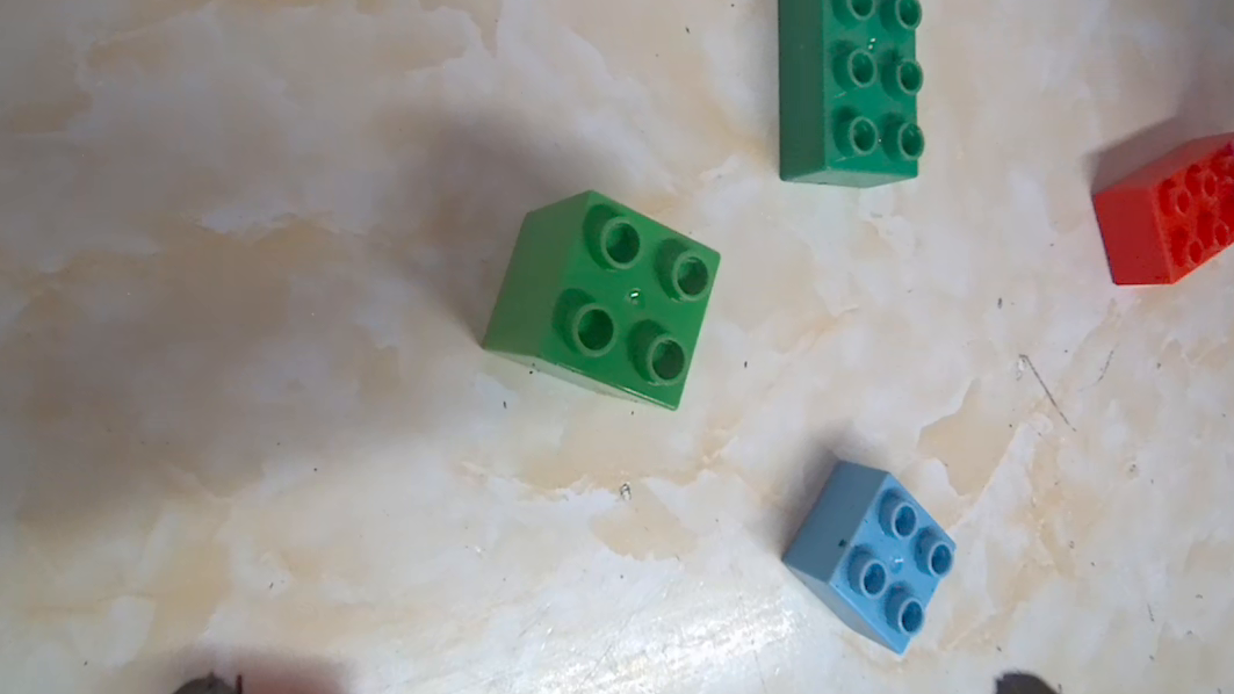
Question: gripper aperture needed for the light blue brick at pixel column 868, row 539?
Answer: I'd estimate 3.6 centimetres.

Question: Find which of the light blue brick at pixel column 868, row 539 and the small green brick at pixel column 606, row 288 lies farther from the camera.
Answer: The light blue brick is the more distant one.

